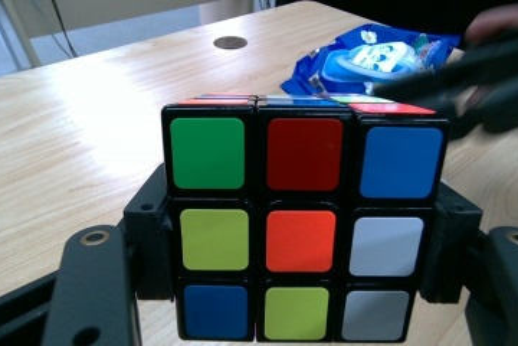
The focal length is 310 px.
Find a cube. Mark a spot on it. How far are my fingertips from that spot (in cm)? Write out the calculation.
Where the fingertips would meet: at (280, 178), depth ≈ 11.2 cm
Cube: at (301, 222), depth ≈ 7.4 cm
Forward = object depth - fingertip depth = 7.4 - 11.2 = -3.8 cm
Right of the fingertips ≈ 0.2 cm
Down from the fingertips ≈ 1.0 cm
Distance = √(forward² + right² + down²) = √((-3.8)² + 0.2² + 1.0²) = 3.9 cm
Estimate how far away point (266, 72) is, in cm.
38.7
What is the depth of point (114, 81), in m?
0.366
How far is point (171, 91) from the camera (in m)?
0.352
